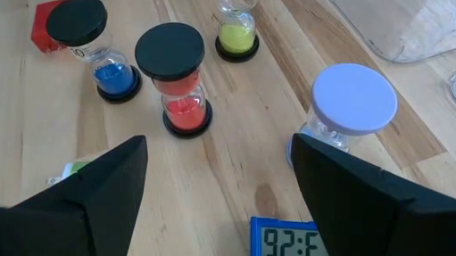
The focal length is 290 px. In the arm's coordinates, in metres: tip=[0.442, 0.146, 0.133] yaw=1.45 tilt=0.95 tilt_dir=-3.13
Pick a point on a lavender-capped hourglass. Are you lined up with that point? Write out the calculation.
Lavender-capped hourglass: at (353, 104)
Spot straight below the gripper: (243, 216)
Gap right in the image ≈ 0.068 m
Gap up in the image ≈ 0.038 m
Image right, in the arm's axes = (cos(yaw), sin(yaw)) = (cos(1.45), sin(1.45)) = (0.121, 0.993)
Image up, in the arm's axes = (-sin(yaw), cos(yaw)) = (-0.993, 0.121)
Move = gap right × image right + gap up × image up = 0.068 × (0.121, 0.993) + 0.038 × (-0.993, 0.121) = (-0.030, 0.072) m
New position = tip + move = (0.442, 0.146) + (-0.030, 0.072) = (0.412, 0.218) m
Distance to move = √((-0.030)² + 0.072²) = 0.078 m
Lined up (within 0.02 m)? 0.078 ≥ 0.02, so no
